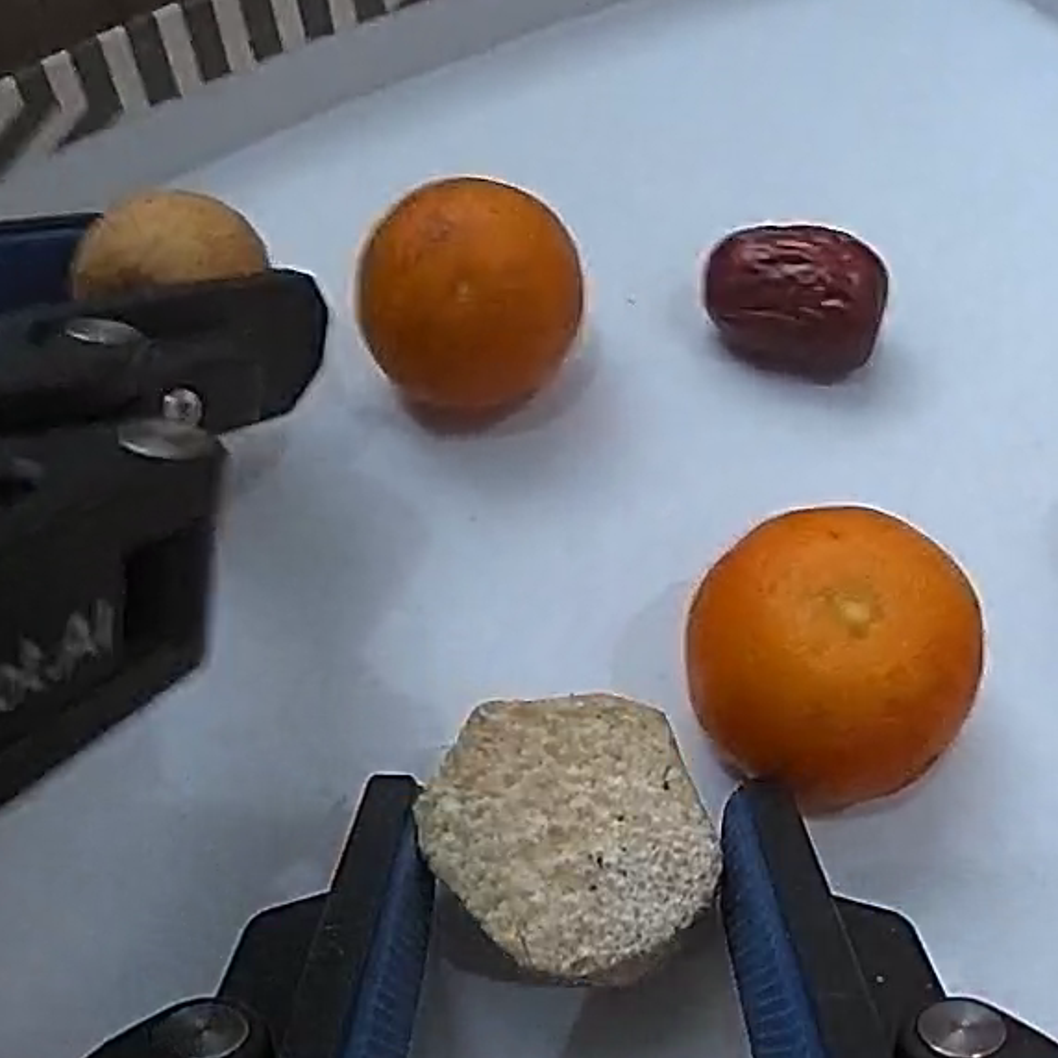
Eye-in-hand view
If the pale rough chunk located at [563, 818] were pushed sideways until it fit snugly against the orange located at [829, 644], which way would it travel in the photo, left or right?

right

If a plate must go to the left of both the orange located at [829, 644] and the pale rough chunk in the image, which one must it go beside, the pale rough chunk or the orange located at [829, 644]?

the pale rough chunk

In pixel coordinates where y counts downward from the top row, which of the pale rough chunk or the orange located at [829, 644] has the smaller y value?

the orange

